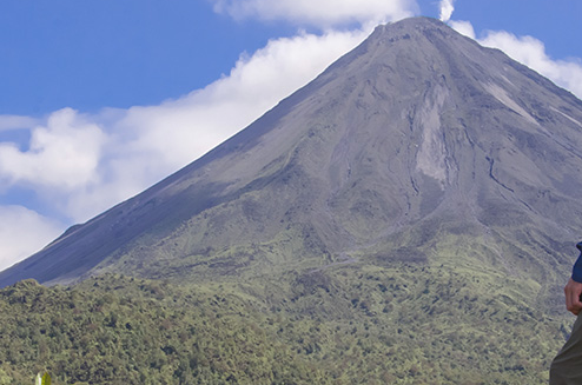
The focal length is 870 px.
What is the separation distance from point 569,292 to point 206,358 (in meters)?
69.4

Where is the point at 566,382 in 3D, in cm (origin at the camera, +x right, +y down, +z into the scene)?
(80, 56, 251)

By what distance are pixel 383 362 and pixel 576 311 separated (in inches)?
3056

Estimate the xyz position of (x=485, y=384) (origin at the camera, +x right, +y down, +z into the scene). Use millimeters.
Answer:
(15830, 15603, 69617)

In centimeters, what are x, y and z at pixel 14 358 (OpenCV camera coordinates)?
(-2134, 1287, 6687)

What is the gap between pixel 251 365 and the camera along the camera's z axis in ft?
233

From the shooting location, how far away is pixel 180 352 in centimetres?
7077

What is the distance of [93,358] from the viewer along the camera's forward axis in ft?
223

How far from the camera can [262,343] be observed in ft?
248

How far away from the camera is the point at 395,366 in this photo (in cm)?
7696

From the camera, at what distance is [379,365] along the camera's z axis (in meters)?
77.3

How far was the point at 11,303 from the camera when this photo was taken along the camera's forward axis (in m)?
74.9

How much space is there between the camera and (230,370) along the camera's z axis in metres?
69.8

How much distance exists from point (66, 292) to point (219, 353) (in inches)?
635

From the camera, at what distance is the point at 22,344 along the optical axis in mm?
69425
